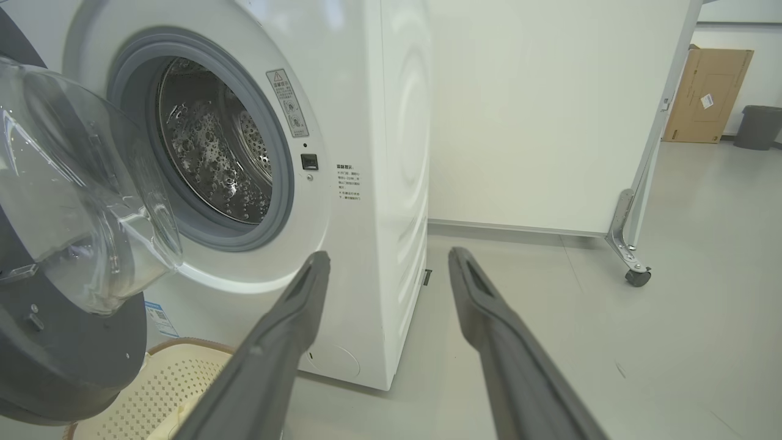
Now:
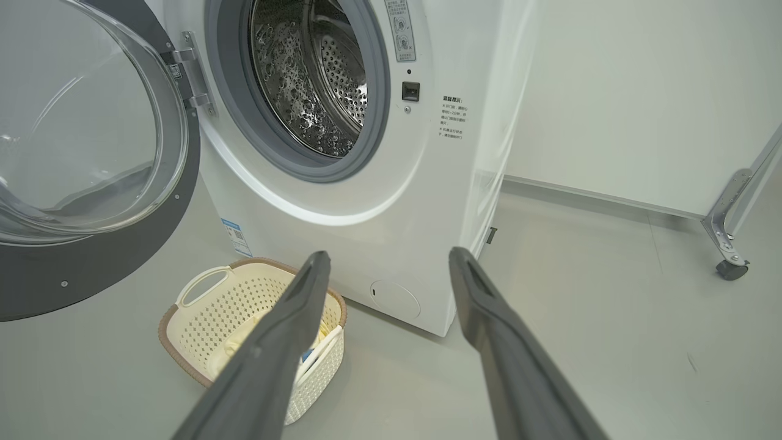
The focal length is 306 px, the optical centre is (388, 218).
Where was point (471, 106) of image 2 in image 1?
[361, 171]
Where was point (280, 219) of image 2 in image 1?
[203, 293]
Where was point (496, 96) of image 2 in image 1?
[385, 160]
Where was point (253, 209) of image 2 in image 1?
[173, 286]
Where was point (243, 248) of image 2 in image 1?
[168, 329]
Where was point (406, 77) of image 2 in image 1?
[303, 150]
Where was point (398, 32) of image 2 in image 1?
[289, 113]
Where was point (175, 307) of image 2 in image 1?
hidden
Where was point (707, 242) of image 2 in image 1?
[613, 256]
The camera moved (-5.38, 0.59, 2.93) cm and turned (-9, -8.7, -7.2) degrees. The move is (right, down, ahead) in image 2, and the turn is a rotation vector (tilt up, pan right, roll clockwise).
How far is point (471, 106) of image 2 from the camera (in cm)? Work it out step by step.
Match in image 1: (361, 171)
Lens distortion: small
With the camera's turn undone = (361, 171) rotated by (9, 8.7, 7.2) degrees = (417, 120)
Parallax in x = 417 − 471 = -54 px
Pixels from centre = 417 − 388 = 29 px
Depth = (focal length × move right − pixels from centre × move ahead) / parallax = (306 × (-5.38) − 29 × 2.93) / (-54) = (-1646.28 − 84.97) / (-54) = -1731.25 / (-54) = 32.1 cm
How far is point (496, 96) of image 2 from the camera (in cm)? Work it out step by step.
Match in image 1: (385, 160)
Lens distortion: small
With the camera's turn undone = (385, 160) rotated by (9, 8.7, 7.2) degrees = (444, 110)
Parallax in x = 444 − 496 = -52 px
Pixels from centre = 444 − 388 = 56 px
Depth = (focal length × move right − pixels from centre × move ahead) / parallax = (306 × (-5.38) − 56 × 2.93) / (-52) = (-1646.28 − 164.08) / (-52) = -1810.36 / (-52) = 34.8 cm
